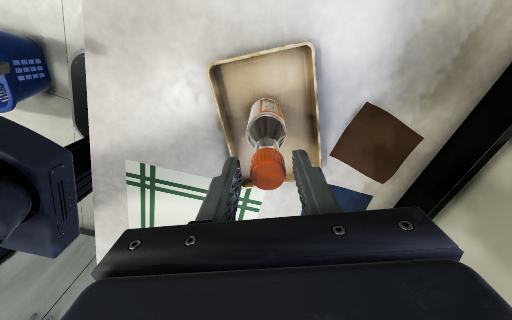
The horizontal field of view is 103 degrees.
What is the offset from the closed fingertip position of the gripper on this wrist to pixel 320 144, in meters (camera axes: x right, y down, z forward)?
(0.089, -0.027, 0.146)

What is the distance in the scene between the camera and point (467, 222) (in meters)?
0.28

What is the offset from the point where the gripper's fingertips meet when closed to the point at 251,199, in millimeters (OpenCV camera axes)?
(-17, 73, 233)

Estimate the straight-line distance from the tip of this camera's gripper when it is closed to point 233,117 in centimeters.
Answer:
17.7

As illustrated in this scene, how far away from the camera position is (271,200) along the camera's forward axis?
396 millimetres

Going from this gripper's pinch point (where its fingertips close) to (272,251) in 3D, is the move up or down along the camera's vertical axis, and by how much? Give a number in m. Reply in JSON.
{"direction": "down", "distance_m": 0.025}

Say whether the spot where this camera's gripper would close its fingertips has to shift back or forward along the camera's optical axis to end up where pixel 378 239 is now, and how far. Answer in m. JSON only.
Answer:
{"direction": "back", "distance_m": 0.102}

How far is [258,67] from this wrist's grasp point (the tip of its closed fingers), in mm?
181

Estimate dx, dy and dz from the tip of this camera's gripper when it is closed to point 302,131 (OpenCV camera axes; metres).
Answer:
(0.066, -0.049, 0.163)

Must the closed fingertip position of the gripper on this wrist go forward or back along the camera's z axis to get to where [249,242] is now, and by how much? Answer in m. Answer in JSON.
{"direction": "back", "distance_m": 0.096}

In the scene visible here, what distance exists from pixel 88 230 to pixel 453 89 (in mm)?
2267

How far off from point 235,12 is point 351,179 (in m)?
0.32

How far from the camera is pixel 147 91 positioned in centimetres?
31.0

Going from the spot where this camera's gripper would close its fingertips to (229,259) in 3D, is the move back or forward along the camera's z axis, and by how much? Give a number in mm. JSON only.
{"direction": "back", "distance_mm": 101}

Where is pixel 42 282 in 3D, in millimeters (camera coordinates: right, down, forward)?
(-1304, 748, 1248)

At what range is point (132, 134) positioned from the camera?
343 millimetres

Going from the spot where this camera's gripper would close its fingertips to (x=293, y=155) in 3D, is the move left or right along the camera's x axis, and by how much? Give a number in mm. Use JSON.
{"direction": "right", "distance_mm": 19}

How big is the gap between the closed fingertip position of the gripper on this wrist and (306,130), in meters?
0.18

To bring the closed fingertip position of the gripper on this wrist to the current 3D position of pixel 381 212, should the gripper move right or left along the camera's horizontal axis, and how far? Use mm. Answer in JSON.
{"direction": "right", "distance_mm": 35}

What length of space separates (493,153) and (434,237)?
0.34 m
